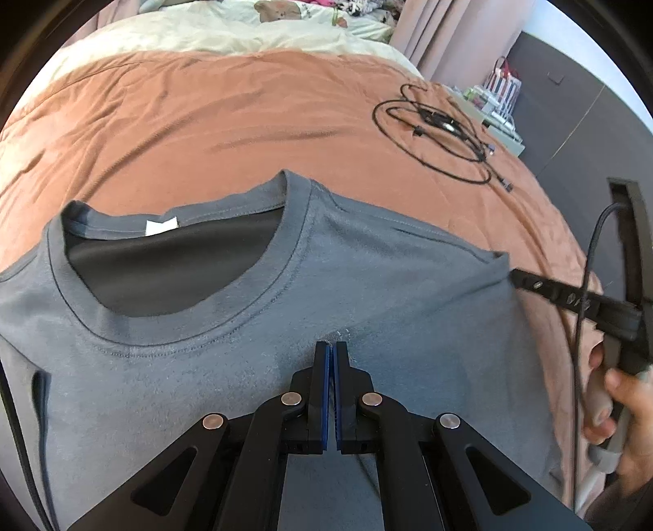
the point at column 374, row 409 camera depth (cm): 7.0
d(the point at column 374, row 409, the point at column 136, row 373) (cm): 11.3
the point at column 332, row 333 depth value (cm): 13.2
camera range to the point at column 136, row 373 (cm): 9.2
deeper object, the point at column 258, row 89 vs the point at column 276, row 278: point at column 258, row 89
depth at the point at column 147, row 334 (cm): 10.3
